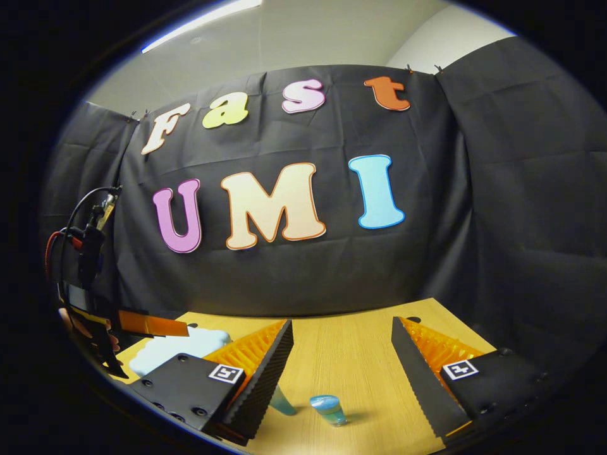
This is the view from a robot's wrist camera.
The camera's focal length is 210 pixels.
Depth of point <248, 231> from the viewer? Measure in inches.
28.3in
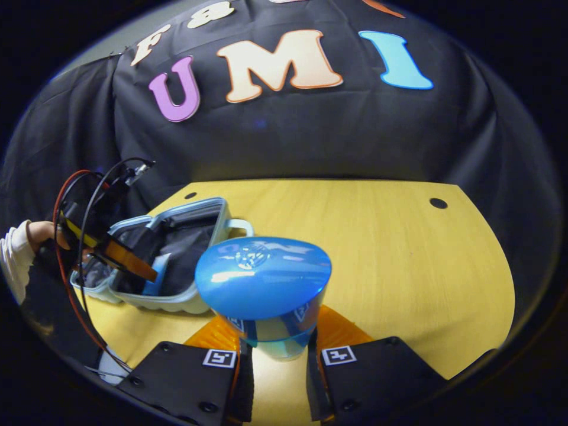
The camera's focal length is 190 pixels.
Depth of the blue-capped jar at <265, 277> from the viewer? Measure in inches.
2.4in
